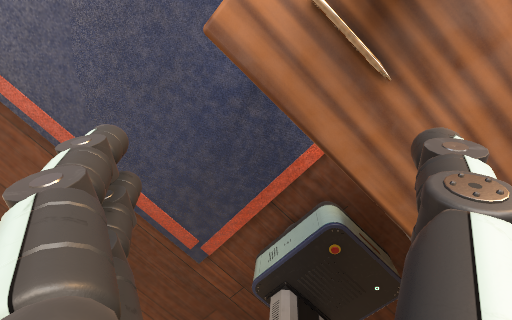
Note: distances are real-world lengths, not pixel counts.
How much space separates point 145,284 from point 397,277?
140.8cm

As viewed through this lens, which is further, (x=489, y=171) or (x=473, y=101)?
(x=473, y=101)

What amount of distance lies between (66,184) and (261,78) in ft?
1.135

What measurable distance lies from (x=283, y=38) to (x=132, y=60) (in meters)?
1.033

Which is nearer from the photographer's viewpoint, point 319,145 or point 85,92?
point 319,145

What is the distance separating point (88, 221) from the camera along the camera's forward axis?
0.071 m

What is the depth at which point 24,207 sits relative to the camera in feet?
0.237

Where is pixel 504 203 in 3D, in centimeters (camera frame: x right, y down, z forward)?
(7.3, 1.3, 7.7)

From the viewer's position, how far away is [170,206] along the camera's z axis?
1398 mm

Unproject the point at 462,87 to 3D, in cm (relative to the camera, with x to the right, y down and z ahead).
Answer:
(29.2, -10.3, 37.1)

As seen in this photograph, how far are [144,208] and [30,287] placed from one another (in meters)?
1.493

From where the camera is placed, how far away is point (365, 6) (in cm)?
35.3

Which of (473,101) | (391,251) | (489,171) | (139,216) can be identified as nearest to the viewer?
(489,171)

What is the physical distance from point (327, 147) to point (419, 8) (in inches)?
8.64

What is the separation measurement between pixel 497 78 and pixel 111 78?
1340mm

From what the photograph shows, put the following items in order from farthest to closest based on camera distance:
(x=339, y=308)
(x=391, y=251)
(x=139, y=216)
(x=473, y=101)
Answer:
(x=139, y=216) → (x=391, y=251) → (x=339, y=308) → (x=473, y=101)

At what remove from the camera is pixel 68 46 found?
1.187 meters

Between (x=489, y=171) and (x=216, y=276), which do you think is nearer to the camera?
(x=489, y=171)

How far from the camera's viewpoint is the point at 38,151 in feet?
4.602

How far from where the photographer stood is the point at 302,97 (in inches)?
15.69

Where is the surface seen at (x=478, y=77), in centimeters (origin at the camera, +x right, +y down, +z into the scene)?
(31.0, -11.5, 36.5)

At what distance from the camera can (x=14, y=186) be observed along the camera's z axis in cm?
8.5

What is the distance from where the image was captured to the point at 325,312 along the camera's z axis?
1.212 metres
